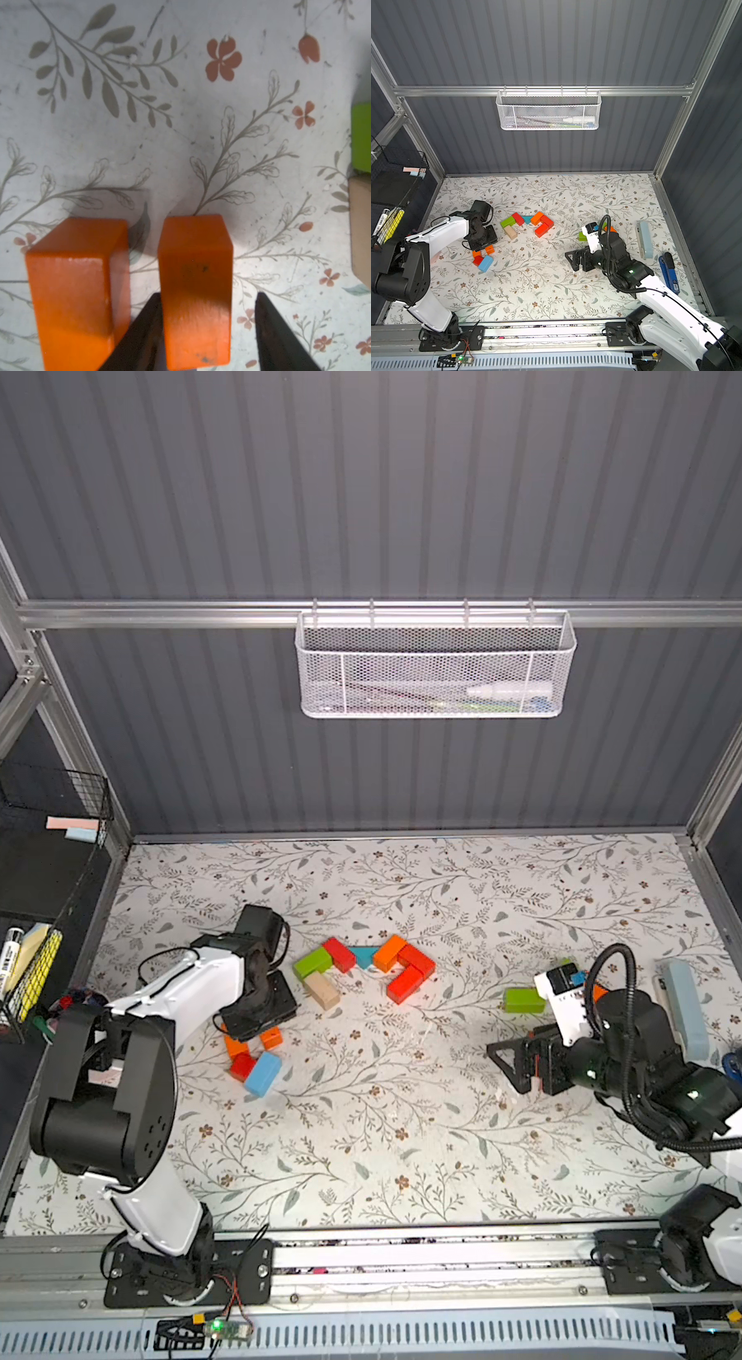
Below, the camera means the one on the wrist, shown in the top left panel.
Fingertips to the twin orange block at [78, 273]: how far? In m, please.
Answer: Around 0.055 m to the twin orange block at [78, 273].
